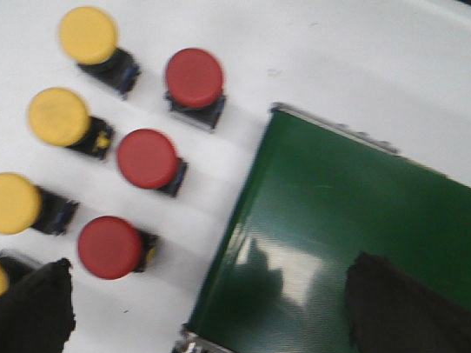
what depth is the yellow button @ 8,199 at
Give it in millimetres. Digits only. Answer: 255
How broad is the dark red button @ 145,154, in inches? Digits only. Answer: 1.4
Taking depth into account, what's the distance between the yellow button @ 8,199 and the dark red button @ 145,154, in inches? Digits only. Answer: 3.4
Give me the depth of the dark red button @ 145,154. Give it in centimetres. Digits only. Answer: 25.7
